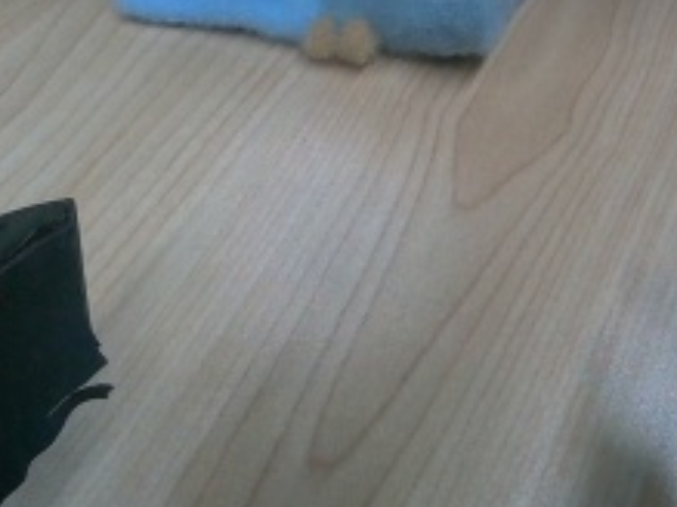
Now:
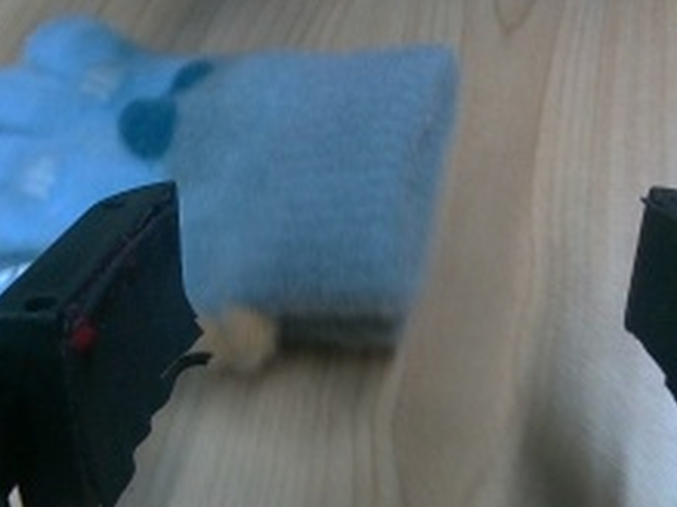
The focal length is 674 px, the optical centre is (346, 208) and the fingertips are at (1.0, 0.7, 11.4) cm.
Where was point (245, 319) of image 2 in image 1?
[360, 29]
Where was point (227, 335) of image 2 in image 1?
[341, 37]
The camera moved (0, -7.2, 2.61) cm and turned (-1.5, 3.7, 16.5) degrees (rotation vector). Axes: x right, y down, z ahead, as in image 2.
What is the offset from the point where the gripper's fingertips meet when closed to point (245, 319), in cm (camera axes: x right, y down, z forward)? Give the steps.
Match in image 1: (360, 29)
Lens distortion: small
With the camera's turn undone = (360, 29) rotated by (1.5, -3.7, -16.5) degrees = (262, 19)
Shift in y = 19 - 319 = -300 px
Pixels from centre = 19 - 208 = -189 px
Depth = (focal length * move down - pixels from centre * move ahead) / shift = (674 * (-7.2) - (-189) * 2.61) / (-300) = (-4852.8 - (-493.29)) / (-300) = -4359.51 / (-300) = 14.5 cm
Right of the camera = (x - centre x) * depth / focal length = (245 - 346) * 14.5 / 674 = -2.2 cm
Down from the camera = (y - centre y) * depth / focal length = (319 - 208) * 14.5 / 674 = 2.4 cm
From the fingertips = (right, down, depth) - fingertips = (-2.2, 2.4, 14.5) - (1.0, 0.7, 11.4) = (-3.2, 1.7, 3.1) cm
Between the fingers? no
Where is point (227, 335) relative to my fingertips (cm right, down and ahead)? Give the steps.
Match in image 1: (341, 37)
Lens distortion: small
With the camera's turn undone = (341, 37) rotated by (1.5, -3.7, -16.5) degrees = (246, 32)
Shift in y = 32 - 335 = -303 px
Pixels from centre = 32 - 208 = -176 px
Depth = (focal length * move down - pixels from centre * move ahead) / shift = (674 * (-7.2) - (-176) * 2.61) / (-303) = (-4852.8 - (-459.36)) / (-303) = -4393.44 / (-303) = 14.5 cm
Right of the camera = (x - centre x) * depth / focal length = (227 - 346) * 14.5 / 674 = -2.6 cm
Down from the camera = (y - centre y) * depth / focal length = (335 - 208) * 14.5 / 674 = 2.7 cm
From the fingertips = (right, down, depth) - fingertips = (-2.6, 2.7, 14.5) - (1.0, 0.7, 11.4) = (-3.6, 2.0, 3.1) cm
Between the fingers? no
